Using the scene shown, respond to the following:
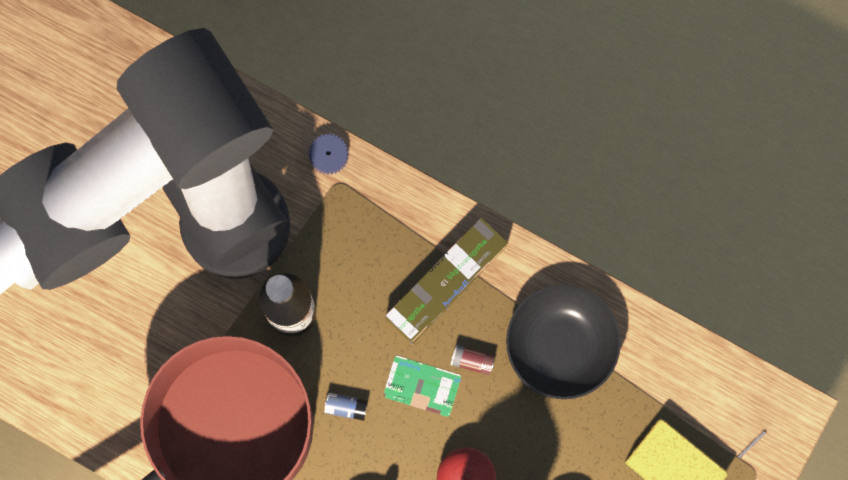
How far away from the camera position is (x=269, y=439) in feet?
7.517

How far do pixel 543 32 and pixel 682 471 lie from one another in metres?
1.093

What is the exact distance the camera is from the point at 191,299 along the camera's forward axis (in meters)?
2.325

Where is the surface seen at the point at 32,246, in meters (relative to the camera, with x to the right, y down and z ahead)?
(-0.390, 0.006, 1.856)

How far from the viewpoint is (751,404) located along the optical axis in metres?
2.309

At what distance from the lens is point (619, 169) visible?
3.106 meters

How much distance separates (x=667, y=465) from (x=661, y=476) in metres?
0.015

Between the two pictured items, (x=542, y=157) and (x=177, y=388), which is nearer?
(x=177, y=388)

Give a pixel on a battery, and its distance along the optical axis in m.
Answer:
[346,406], 2.276 m

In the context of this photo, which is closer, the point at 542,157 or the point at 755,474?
the point at 755,474

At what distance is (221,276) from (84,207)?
1.679ft

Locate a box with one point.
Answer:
(446, 280)

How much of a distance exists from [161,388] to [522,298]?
45.9 cm

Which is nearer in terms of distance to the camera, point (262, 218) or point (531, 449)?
point (262, 218)

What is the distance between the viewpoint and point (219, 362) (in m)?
2.306

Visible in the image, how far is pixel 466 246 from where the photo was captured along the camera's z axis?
2297mm

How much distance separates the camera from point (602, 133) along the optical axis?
3.116m

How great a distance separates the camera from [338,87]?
123.03 inches

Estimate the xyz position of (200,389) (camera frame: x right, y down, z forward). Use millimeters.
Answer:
(-276, 185, 2300)
